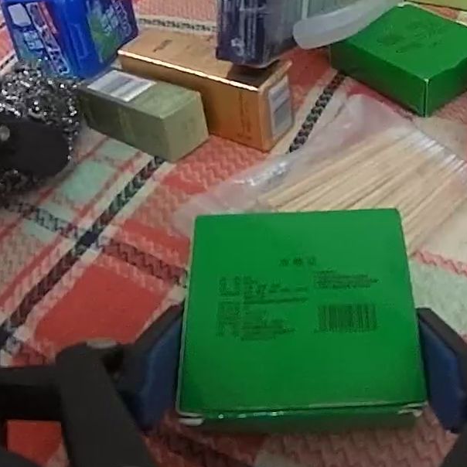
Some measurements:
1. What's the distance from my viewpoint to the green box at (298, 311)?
12.7 centimeters
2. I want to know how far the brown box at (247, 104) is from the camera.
22.8 centimeters
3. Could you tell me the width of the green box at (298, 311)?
5.2 centimeters
